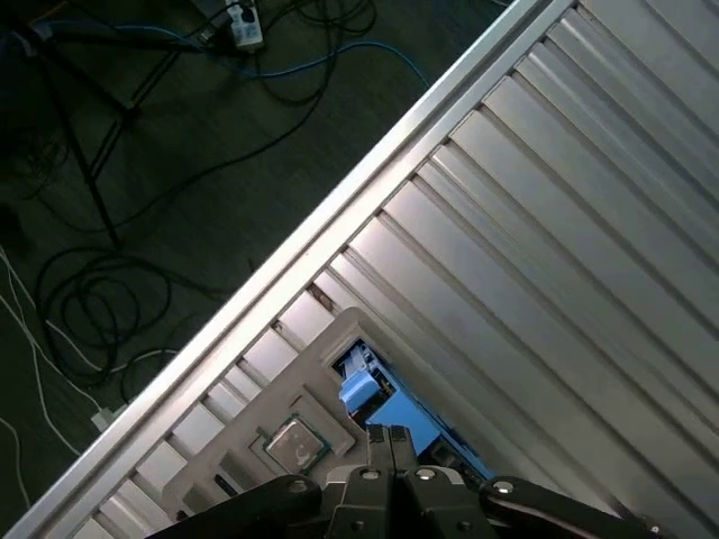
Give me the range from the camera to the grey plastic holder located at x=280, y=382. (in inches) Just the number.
13.3
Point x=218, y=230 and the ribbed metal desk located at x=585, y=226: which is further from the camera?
point x=218, y=230
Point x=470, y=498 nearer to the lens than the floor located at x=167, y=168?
Yes.
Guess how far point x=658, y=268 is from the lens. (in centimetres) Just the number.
36.0
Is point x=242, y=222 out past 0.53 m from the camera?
Yes.
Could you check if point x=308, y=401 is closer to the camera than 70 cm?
Yes.
